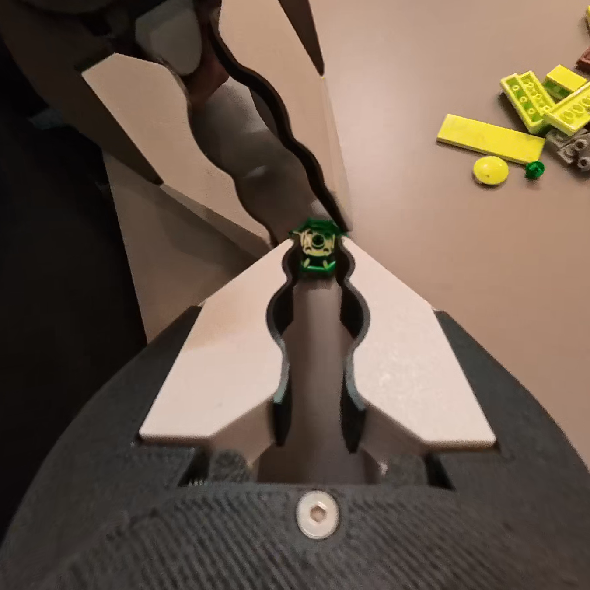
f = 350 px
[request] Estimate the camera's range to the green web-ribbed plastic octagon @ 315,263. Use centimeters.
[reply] 16.5 cm
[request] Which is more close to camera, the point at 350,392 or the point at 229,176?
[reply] the point at 350,392
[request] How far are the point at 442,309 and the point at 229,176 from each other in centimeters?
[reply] 10.4 cm
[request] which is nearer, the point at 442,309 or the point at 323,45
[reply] the point at 442,309
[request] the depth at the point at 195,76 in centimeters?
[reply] 15.9 cm
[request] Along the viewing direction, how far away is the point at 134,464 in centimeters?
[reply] 6.4 cm
